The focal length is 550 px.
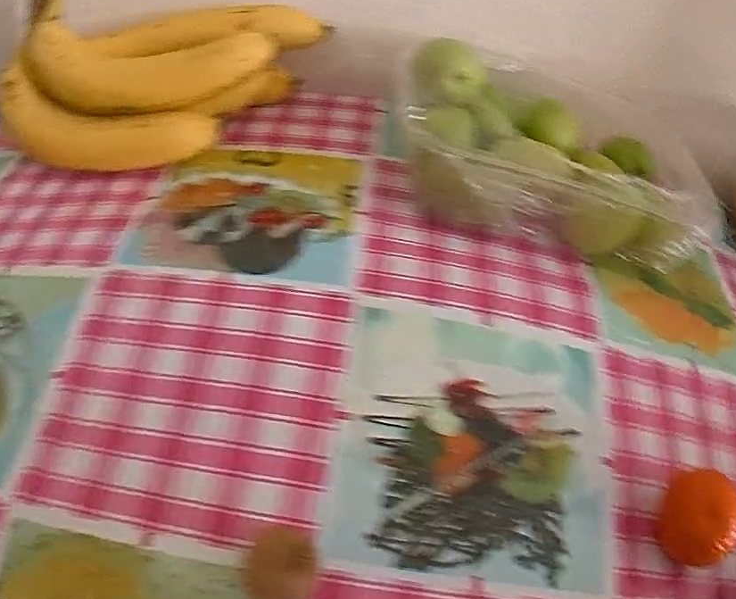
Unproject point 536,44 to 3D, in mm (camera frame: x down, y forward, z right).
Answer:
(-186, 350, 125)

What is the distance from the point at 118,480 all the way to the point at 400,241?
178mm

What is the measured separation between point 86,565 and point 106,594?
14 millimetres

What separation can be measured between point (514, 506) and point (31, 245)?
0.903 feet

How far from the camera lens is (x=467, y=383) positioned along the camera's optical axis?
0.762ft

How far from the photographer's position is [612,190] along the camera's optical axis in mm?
257

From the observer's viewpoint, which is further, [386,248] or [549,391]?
[386,248]

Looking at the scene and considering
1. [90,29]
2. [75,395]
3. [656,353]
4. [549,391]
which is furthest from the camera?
[90,29]

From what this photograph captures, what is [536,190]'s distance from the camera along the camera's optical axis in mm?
261

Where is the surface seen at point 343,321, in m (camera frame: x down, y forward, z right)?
(0.010, 0.245, -0.011)

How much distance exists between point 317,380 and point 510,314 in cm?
10.0

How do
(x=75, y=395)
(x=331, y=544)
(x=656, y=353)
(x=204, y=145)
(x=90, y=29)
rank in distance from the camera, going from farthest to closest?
(x=90, y=29), (x=204, y=145), (x=656, y=353), (x=75, y=395), (x=331, y=544)

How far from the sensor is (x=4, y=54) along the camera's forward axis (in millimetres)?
363

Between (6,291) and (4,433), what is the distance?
3.39 inches

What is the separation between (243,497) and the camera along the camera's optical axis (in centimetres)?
18.7

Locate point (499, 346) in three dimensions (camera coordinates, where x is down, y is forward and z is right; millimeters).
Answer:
(19, 246, 60)

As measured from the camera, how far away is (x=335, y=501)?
191mm

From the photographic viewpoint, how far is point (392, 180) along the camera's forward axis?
323 mm

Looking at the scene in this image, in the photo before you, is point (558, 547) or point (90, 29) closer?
point (558, 547)

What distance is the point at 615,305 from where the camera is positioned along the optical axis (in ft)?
0.904

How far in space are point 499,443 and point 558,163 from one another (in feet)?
0.466

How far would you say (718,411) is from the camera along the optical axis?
243mm

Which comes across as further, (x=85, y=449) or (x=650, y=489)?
(x=650, y=489)
